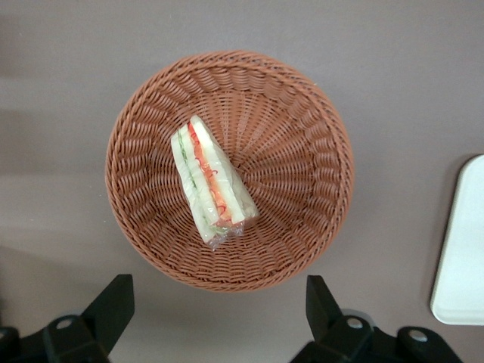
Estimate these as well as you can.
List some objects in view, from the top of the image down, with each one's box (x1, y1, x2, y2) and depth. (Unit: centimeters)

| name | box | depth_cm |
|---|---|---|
| brown wicker basket | [106, 51, 353, 291] | 37.7 |
| wrapped sandwich | [171, 116, 259, 250] | 28.6 |
| white plastic tray | [431, 155, 484, 325] | 44.7 |

